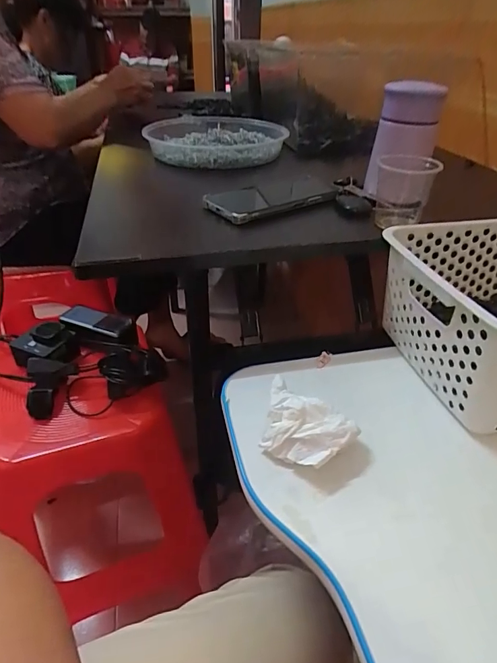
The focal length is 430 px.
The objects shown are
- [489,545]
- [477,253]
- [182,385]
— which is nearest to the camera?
[489,545]

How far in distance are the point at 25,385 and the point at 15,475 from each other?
158 mm

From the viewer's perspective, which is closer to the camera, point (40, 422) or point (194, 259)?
point (194, 259)

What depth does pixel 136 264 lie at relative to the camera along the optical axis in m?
0.407

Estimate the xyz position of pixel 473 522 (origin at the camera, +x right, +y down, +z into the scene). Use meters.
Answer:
(0.158, 0.134, 0.300)

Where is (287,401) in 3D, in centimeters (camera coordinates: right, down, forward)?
(3.2, 5.7, 34.9)

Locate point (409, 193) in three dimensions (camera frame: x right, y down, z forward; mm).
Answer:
(182, -157, 485)

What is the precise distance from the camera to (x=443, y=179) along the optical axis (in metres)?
0.719

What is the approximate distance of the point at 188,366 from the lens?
4.496 feet

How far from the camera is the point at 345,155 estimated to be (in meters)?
0.749

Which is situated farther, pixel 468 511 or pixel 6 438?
pixel 6 438

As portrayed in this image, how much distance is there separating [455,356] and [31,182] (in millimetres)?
927

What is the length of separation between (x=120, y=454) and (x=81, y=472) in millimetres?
58

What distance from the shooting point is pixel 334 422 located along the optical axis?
1.097 ft

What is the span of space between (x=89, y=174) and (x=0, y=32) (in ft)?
1.016

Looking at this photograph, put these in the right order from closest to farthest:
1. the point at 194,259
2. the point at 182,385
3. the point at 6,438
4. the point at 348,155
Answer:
the point at 194,259
the point at 6,438
the point at 348,155
the point at 182,385

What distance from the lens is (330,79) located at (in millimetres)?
1023

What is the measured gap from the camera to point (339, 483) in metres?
0.322

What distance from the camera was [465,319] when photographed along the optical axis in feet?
1.101

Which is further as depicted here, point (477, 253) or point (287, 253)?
point (477, 253)

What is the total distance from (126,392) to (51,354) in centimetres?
14.6

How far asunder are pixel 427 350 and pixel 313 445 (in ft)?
0.493

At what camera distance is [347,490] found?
319mm
